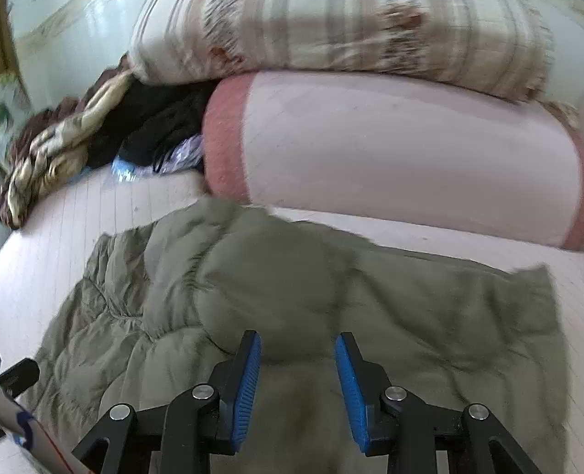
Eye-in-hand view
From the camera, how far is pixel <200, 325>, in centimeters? 15.9 cm from the camera.
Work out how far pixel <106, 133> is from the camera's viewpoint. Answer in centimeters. Around 56.4 cm.
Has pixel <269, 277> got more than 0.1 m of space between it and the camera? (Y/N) Y.
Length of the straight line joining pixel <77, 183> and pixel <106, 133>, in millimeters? About 143 mm, straight-line.
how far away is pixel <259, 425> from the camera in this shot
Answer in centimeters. Looks like 13.3 cm.
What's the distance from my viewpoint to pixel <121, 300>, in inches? Around 8.6 in.
